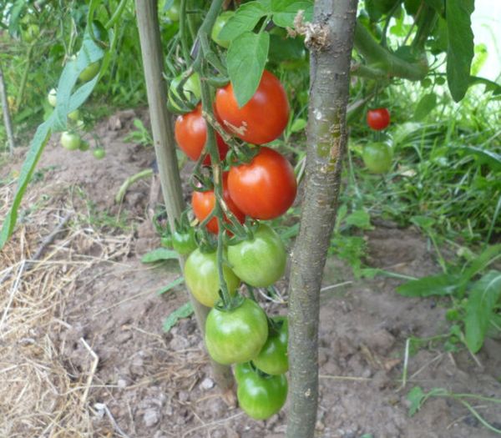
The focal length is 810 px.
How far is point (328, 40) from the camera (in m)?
0.383
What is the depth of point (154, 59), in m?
0.528
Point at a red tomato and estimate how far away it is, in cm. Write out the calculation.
Location: (255, 111)
Edges: (219, 117), (288, 105)
Apparent size = √((288 - 219)² + (117 - 105)²) = 70 px
Actual size ≈ 3.7 cm
Distance from the camera = focal length × actual size / apparent size = 810 × 3.7 / 70 = 42.8 cm
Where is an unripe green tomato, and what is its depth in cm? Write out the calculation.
Location: (207, 277)
Edges: (189, 256), (231, 294)
Apparent size = √((231 - 189)² + (294 - 256)²) = 57 px
Actual size ≈ 3.4 cm
Distance from the camera = focal length × actual size / apparent size = 810 × 3.4 / 57 = 48.3 cm
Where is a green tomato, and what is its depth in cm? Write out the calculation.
Location: (236, 333)
Edges: (209, 354), (264, 311)
Apparent size = √((264 - 209)² + (354 - 311)²) = 70 px
Actual size ≈ 4.1 cm
Distance from the camera = focal length × actual size / apparent size = 810 × 4.1 / 70 = 47.4 cm
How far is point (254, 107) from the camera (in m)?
0.424
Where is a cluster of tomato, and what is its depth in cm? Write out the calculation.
Location: (243, 254)
Edges: (230, 83), (253, 416)
Apparent size = √((253 - 230)² + (416 - 83)²) = 334 px
Actual size ≈ 19.4 cm
Distance from the camera = focal length × actual size / apparent size = 810 × 19.4 / 334 = 47.0 cm
